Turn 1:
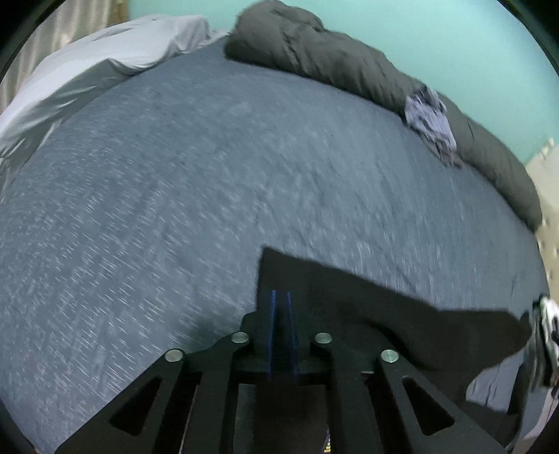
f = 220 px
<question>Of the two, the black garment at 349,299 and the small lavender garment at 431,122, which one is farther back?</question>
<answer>small lavender garment</answer>
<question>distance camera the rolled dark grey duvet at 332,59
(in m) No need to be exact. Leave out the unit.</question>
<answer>0.46</answer>
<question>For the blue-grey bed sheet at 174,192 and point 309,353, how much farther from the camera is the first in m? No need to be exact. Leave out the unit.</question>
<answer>0.15</answer>
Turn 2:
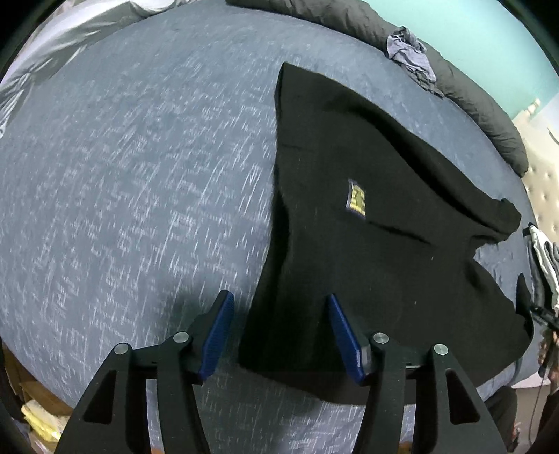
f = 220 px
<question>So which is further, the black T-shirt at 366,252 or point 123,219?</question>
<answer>black T-shirt at 366,252</answer>
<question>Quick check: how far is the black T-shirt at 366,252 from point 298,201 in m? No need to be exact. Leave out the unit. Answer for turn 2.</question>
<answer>0.07</answer>
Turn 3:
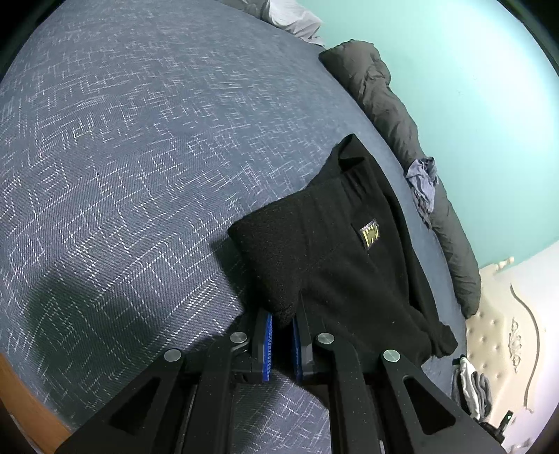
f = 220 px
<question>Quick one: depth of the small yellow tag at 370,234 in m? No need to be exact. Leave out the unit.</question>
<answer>0.23</answer>
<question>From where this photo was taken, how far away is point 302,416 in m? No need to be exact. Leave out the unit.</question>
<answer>0.11</answer>
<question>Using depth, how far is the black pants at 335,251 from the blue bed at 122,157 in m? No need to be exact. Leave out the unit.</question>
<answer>0.17</answer>
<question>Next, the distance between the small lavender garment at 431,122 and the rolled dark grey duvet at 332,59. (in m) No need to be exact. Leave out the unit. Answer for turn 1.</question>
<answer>0.37</answer>
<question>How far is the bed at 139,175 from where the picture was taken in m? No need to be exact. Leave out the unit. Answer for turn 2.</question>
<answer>0.15</answer>
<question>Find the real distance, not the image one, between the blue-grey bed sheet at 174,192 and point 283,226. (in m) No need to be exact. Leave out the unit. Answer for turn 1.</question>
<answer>0.14</answer>
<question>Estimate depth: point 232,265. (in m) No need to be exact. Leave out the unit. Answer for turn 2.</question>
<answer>0.15</answer>
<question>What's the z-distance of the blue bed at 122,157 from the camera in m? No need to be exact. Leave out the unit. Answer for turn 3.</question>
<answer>0.09</answer>
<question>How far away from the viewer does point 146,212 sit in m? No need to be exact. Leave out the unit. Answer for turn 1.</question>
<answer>0.21</answer>
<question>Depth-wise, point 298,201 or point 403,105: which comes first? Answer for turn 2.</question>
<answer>point 298,201</answer>
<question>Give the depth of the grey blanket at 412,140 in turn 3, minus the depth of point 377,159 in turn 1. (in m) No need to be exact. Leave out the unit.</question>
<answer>0.36</answer>
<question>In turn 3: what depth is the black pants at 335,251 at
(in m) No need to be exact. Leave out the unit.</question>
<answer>0.17</answer>
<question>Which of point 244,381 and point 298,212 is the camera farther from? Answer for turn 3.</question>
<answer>point 298,212</answer>
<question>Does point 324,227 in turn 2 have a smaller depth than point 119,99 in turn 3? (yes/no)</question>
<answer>No.</answer>
